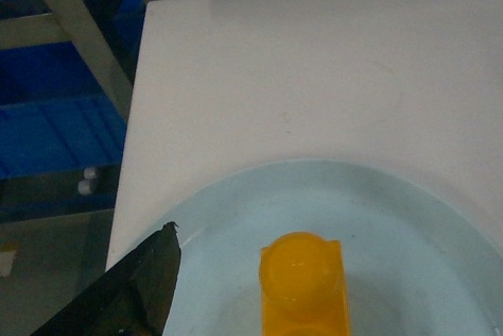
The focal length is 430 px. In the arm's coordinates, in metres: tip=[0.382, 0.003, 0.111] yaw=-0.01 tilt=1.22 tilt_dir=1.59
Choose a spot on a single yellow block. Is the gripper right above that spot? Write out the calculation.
Single yellow block: pixel (304, 316)
Where the gripper would land: (355, 319)
Error right in the image ≈ -0.016 m
Error up in the image ≈ -0.001 m
Image right, in the arm's axes = (cos(yaw), sin(yaw)) = (cos(-0.01), sin(-0.01)) = (1.000, -0.010)
Image up, in the arm's axes = (-sin(yaw), cos(yaw)) = (0.010, 1.000)
Move = error right * image right + error up * image up = -0.016 * (1.000, -0.010) + (-0.001) * (0.010, 1.000) = (-0.016, -0.001) m
New position = tip + move = (0.382, 0.003) + (-0.016, -0.001) = (0.366, 0.002) m
Length of the move = sqrt((-0.016)^2 + (-0.001)^2) = 0.016 m
Lined up (within 0.02 m)? 0.016 < 0.02, so yes
